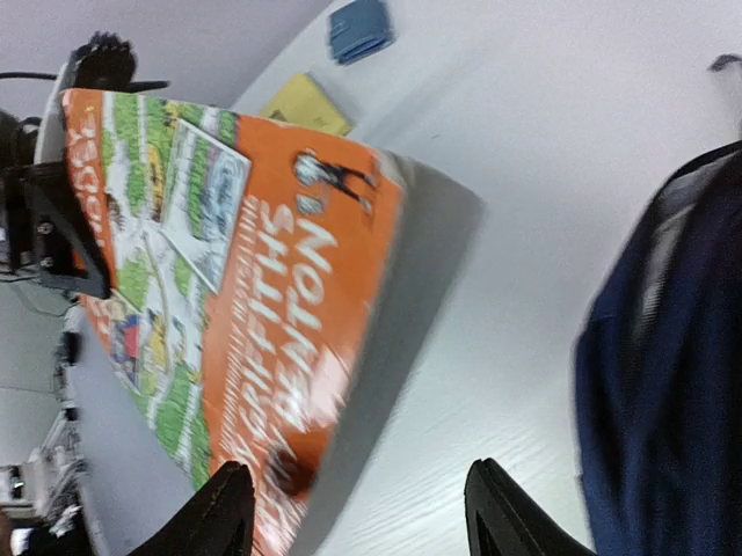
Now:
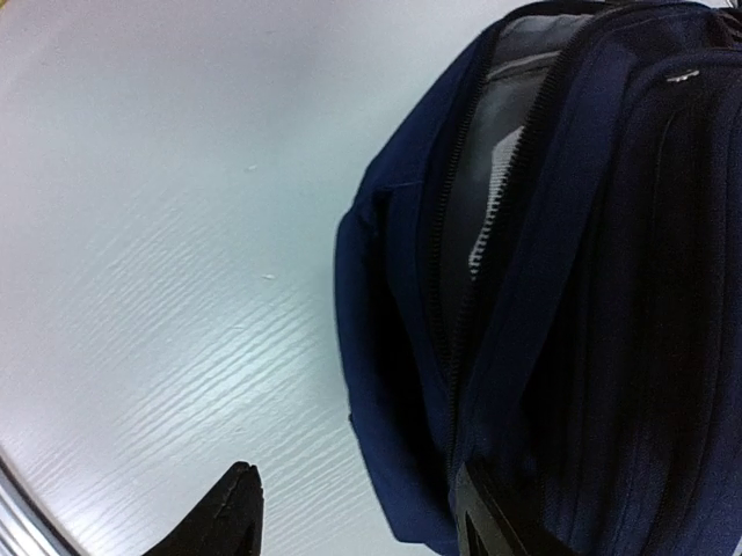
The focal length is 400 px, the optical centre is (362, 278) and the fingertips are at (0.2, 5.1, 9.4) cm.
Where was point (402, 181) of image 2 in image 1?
[607, 314]
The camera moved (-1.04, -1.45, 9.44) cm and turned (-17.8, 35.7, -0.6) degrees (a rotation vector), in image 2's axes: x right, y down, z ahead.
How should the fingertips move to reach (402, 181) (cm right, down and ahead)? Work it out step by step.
Same point in image 1: (607, 314)
Lens distortion: too large to triangulate
Estimated depth ≈ 12.4 cm
Right of the camera = (x - centre x) · depth / focal length = (402 - 362) · 12.4 / 400 = 1.2 cm
Down from the camera = (y - centre y) · depth / focal length = (181 - 278) · 12.4 / 400 = -3.0 cm
Offset = (right, down, depth) - fingertips = (1.2, -3.0, 12.4) - (0.2, 5.1, 9.4) = (1.0, -8.1, 3.0) cm
Between the fingers? no
